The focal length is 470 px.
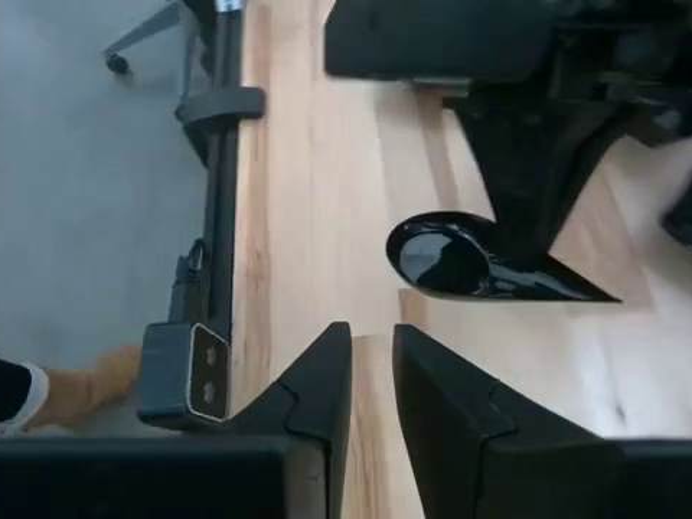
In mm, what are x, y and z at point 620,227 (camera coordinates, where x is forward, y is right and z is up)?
(276, 159, 19)

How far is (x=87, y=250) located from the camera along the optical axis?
4.464 ft

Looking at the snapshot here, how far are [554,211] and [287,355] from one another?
16.1cm

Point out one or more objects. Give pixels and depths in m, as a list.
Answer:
- glossy teardrop plate [464, 264]: 0.225 m

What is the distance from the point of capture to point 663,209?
27.7 cm

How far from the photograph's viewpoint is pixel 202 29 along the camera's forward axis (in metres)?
0.40

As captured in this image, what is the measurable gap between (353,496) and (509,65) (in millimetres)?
208

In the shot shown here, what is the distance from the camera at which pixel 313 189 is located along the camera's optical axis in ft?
1.04

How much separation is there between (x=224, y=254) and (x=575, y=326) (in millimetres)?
213

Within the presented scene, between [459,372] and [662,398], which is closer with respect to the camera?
[459,372]

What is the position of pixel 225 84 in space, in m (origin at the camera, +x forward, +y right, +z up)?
(0.367, -0.096, 0.140)

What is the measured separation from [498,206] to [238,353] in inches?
6.57

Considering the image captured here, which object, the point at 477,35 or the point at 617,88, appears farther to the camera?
the point at 617,88

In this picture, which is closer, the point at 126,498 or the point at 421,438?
the point at 126,498

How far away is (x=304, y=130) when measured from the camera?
1.113 ft

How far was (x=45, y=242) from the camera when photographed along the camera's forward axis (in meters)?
1.40

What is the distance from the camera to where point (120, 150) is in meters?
1.51

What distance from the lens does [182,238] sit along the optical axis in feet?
4.35
